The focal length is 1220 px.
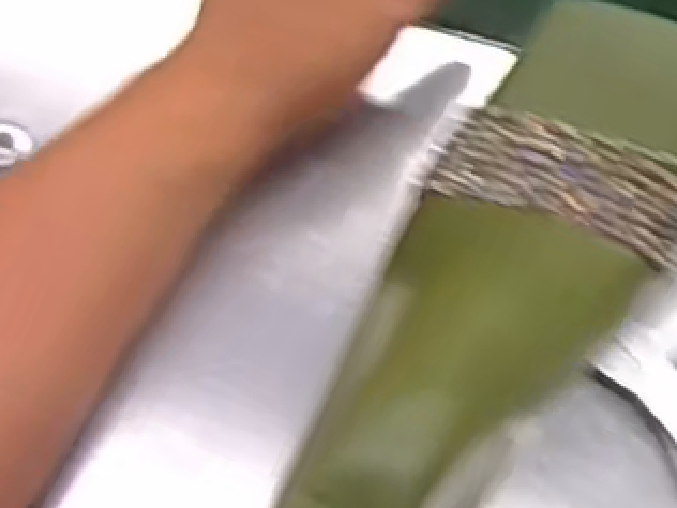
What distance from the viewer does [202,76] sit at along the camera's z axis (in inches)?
15.52

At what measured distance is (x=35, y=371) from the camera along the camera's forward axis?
382mm

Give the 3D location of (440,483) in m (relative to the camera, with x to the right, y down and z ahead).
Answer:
(0.027, 0.060, 0.318)

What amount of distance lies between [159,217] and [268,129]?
45 mm

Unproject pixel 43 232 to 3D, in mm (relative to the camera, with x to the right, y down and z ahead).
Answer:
(-90, -6, 378)

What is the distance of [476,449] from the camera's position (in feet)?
1.068

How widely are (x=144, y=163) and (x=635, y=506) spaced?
19.9cm

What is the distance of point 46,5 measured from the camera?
475 mm

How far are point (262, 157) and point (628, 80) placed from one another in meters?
0.121

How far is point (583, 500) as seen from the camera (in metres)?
0.413

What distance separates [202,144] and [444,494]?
140mm

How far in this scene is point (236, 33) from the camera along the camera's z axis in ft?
1.298

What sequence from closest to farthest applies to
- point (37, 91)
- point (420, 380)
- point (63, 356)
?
point (420, 380)
point (63, 356)
point (37, 91)

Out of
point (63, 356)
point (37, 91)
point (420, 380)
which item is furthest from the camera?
point (37, 91)

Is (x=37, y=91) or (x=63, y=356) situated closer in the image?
(x=63, y=356)

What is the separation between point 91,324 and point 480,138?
0.457ft

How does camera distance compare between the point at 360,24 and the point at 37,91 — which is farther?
the point at 37,91

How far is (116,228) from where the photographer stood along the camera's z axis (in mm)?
388

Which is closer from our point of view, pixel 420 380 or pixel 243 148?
pixel 420 380

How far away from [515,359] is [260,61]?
0.125 meters

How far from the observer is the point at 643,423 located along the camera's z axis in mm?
411

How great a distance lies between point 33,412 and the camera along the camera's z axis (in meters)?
0.384

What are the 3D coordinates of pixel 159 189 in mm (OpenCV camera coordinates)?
(-57, -20, 392)
